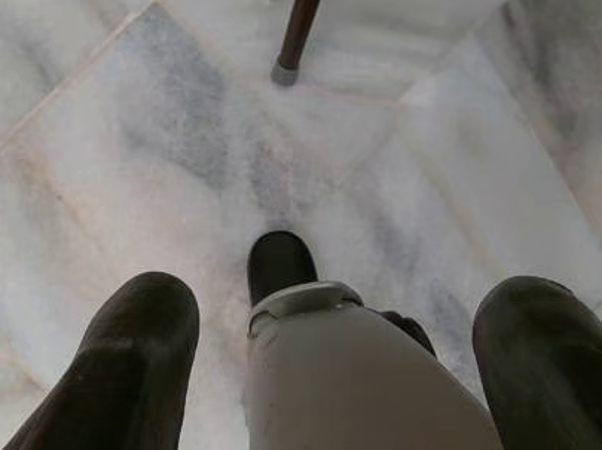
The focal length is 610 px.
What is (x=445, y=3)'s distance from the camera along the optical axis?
649 mm

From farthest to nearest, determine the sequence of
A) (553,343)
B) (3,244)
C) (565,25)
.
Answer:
(565,25) → (3,244) → (553,343)

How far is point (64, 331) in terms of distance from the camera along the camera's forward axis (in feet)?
1.975

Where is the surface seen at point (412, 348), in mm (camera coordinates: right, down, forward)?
(33, 36, 175)

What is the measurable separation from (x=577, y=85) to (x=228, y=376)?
48.1cm

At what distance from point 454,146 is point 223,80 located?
0.248m

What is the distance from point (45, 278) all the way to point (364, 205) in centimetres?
33.3

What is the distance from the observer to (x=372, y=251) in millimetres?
634

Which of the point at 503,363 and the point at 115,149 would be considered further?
the point at 115,149

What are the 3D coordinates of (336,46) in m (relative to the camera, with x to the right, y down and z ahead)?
(0.036, -0.181, 0.637)

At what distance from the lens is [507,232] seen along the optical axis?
64.7cm

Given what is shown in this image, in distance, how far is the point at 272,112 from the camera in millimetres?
629

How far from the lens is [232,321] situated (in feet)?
2.026

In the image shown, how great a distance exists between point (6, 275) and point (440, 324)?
0.448 m

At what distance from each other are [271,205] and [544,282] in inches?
20.92

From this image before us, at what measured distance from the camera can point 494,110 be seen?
650mm

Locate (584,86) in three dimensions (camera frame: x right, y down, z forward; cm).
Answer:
(30.2, -14.6, 65.9)

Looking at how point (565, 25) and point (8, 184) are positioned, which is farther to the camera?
point (565, 25)

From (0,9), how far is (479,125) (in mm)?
497

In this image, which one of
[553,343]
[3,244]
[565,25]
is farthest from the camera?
[565,25]

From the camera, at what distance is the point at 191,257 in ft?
2.024

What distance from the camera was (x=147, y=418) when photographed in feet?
0.219

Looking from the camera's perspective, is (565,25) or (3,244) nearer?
(3,244)
